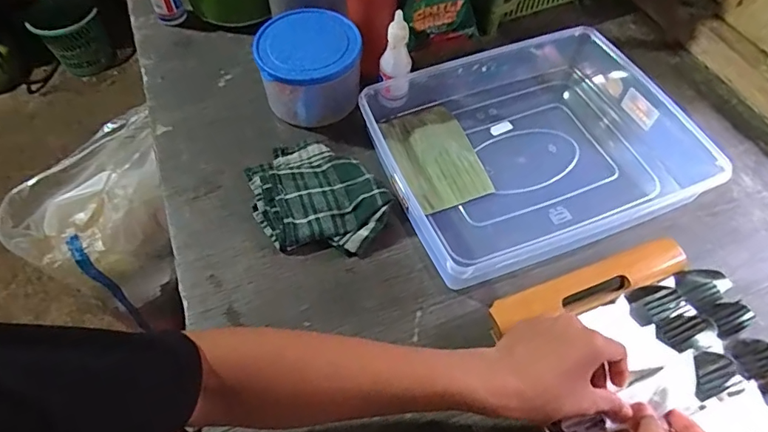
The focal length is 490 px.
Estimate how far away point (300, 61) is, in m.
0.62
